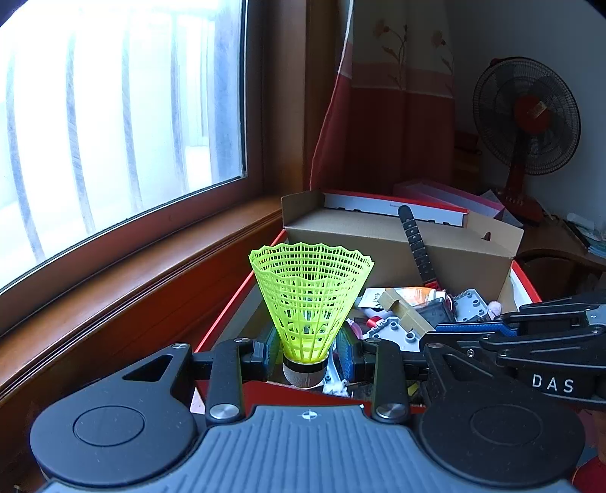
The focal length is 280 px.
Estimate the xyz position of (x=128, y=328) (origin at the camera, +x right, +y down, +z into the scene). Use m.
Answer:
(-0.215, 0.082, 0.277)

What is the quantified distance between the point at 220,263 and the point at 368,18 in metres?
0.681

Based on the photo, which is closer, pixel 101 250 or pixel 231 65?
pixel 101 250

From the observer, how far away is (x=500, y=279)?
0.339 m

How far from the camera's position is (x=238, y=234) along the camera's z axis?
1.425 ft

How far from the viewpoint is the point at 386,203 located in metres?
0.574

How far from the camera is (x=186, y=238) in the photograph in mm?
411

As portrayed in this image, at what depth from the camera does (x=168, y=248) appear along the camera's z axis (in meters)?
0.385

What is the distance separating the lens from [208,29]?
0.455 m

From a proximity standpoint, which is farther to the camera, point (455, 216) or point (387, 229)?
point (455, 216)

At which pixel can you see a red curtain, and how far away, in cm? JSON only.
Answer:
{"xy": [383, 125], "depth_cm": 66.1}

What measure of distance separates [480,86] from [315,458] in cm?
114.6

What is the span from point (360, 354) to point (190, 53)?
664 millimetres

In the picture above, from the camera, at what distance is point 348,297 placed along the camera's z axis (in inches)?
5.54

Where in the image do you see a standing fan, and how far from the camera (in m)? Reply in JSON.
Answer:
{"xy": [526, 117], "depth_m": 0.695}

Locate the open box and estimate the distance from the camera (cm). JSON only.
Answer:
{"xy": [401, 242], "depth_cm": 35.5}

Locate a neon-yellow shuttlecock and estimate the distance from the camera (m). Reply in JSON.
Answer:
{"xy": [311, 296], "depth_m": 0.140}

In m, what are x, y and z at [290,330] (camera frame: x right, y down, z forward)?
(-0.010, 0.034, 0.132)

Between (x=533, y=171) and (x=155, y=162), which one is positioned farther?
(x=533, y=171)

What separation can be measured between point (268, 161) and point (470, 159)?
85.0 cm

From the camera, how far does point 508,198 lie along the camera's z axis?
0.842m
